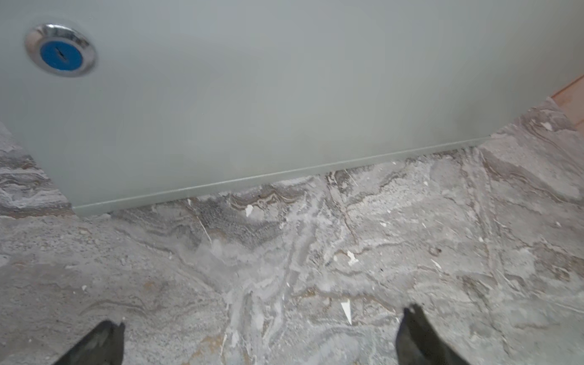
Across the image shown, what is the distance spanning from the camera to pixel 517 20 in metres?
0.218

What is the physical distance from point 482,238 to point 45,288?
1.522ft

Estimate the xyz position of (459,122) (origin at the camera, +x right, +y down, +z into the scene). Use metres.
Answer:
(0.191, -0.066, 0.354)

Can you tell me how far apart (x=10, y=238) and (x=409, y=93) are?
0.361m

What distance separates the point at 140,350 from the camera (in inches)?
8.51

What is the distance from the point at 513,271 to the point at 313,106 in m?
0.324

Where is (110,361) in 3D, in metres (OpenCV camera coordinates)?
(-0.056, 0.051, 0.082)

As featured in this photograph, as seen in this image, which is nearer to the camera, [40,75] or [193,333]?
[40,75]

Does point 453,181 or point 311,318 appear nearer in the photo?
point 311,318

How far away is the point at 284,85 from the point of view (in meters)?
0.187

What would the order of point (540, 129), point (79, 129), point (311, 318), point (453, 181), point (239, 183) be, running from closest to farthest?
point (79, 129) → point (311, 318) → point (239, 183) → point (453, 181) → point (540, 129)

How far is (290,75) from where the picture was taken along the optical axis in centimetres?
18.1

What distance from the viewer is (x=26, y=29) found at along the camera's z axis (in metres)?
0.100

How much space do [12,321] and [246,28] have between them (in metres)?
0.264

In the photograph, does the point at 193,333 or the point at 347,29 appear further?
the point at 193,333

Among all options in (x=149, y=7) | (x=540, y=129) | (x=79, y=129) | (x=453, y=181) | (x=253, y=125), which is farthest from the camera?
(x=540, y=129)

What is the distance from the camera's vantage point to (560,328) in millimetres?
360

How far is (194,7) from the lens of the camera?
0.392 ft

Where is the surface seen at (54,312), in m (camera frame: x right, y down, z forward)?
(-0.189, 0.097, 0.206)

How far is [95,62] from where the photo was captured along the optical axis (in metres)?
0.123

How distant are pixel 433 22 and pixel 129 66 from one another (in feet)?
0.598

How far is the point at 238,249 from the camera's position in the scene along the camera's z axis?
27.5 cm

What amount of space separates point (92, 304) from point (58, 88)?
17.2cm
